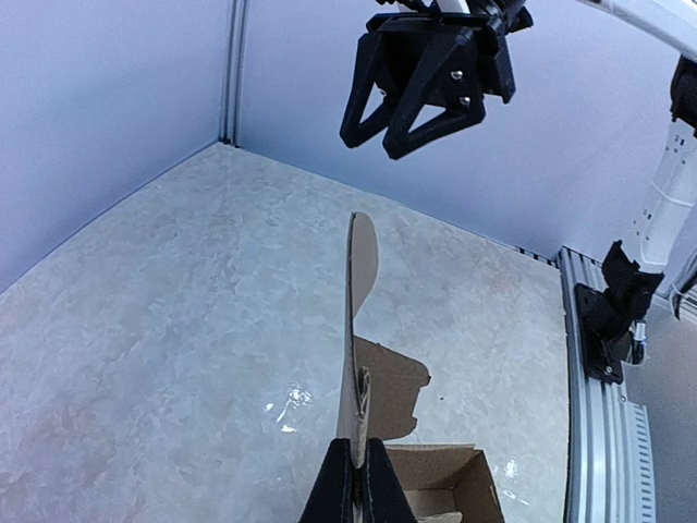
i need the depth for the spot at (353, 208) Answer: 62.8 cm
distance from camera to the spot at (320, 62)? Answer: 63.6 cm
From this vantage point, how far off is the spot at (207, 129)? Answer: 71.0 cm
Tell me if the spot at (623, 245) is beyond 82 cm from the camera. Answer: No
